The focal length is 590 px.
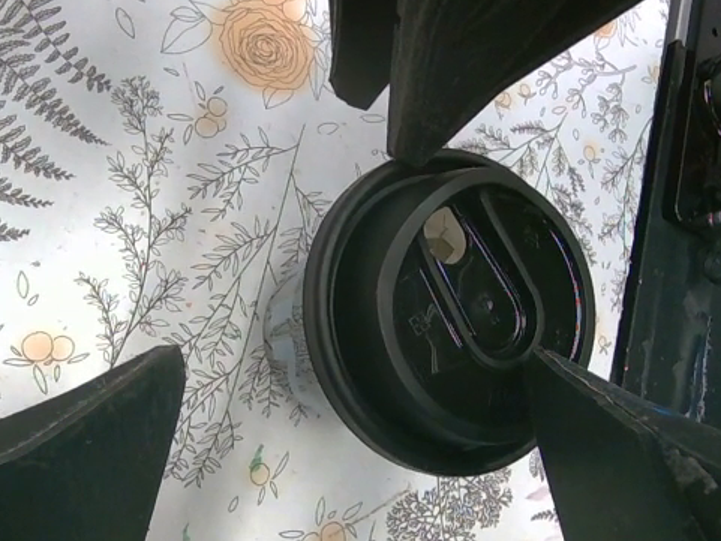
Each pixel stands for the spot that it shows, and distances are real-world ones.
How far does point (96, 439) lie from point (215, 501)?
131mm

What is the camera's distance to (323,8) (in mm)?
275

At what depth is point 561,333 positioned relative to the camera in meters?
0.160

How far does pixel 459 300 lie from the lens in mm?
148

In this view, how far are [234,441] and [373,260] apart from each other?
125 mm

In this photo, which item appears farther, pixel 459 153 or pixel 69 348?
pixel 69 348

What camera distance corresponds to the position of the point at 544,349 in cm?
14.7

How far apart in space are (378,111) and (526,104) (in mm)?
95

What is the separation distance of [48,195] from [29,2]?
0.239 feet

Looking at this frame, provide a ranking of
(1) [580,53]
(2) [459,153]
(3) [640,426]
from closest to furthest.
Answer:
(3) [640,426], (2) [459,153], (1) [580,53]

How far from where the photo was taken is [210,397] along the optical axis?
224mm

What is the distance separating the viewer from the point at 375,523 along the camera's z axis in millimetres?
246

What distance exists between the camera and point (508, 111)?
1.042 ft

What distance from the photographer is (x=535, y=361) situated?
14.3cm

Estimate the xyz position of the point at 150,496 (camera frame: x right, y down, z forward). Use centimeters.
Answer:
(-4.6, 5.0, 12.7)

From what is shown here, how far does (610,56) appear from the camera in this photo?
1.193 feet

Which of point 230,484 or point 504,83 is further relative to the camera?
point 230,484

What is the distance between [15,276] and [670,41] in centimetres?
41.0

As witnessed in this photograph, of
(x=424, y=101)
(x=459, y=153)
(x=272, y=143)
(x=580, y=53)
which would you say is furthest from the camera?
(x=580, y=53)

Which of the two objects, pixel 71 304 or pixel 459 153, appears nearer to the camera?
pixel 459 153

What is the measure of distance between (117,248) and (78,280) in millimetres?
18

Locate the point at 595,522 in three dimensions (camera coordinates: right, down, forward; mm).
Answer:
(43, 46, 106)

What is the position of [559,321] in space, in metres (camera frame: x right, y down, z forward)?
(0.055, 0.014, 0.161)
